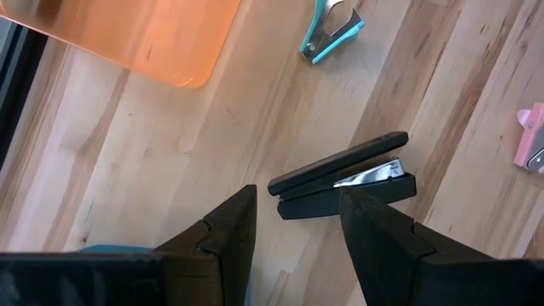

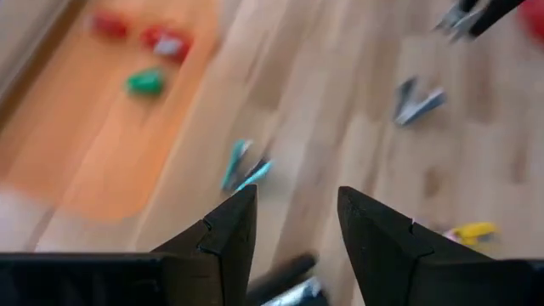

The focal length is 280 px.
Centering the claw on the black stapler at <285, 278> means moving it 0.0cm left and 13.4cm down.
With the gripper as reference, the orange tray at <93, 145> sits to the left.
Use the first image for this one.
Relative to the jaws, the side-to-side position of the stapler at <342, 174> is 4.6cm right.
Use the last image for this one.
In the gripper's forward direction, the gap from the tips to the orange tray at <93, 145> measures 18.4cm.
